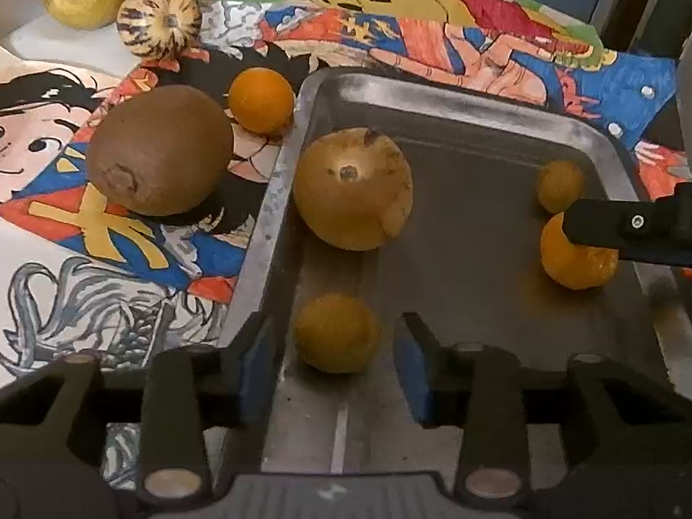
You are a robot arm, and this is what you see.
Q: If a marble started at the metal tray seen at (476, 109) and rolled straight toward the left edge of the photo, would it cross the photo's centre line? Return JSON.
A: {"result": "yes"}
Q: Treating the picture as a map oriented with north at the top, which is further south: the small tan fruit seen at (337, 333) or the large tan fruit seen at (353, 188)? Return JSON.
A: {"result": "the small tan fruit"}
